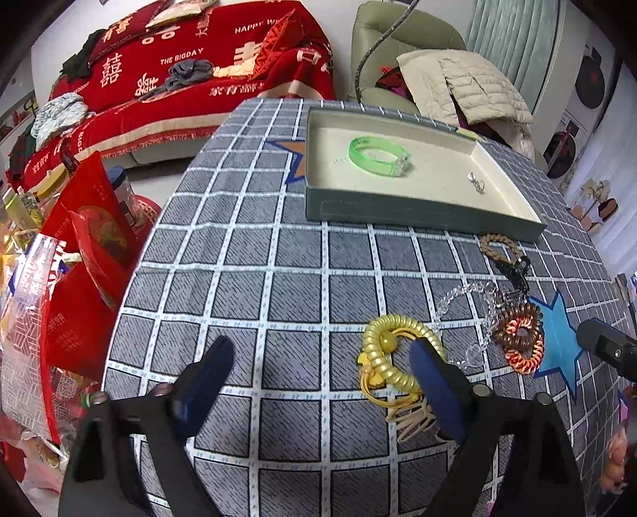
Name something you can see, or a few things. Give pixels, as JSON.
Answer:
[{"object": "yellow spiral hair tie", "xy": [392, 354]}]

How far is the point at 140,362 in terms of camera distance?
0.124 metres

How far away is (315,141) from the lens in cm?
28.7

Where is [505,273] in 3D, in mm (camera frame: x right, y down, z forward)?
(180, 1, 191)

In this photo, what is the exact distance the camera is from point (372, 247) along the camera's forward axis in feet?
0.641

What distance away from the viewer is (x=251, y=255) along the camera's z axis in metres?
0.180

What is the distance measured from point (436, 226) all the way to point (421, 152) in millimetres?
170

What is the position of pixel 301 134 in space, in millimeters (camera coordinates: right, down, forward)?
(-28, -194, 306)

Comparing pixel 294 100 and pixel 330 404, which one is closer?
pixel 330 404

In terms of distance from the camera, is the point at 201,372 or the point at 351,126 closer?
the point at 201,372

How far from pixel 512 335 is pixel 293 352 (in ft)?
0.553

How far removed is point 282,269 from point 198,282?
0.063m

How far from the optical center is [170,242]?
0.182m

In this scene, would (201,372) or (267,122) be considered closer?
(201,372)

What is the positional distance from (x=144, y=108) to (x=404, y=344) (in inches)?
53.13

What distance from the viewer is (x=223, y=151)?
261mm

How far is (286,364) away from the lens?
0.138m

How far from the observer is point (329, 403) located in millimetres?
127
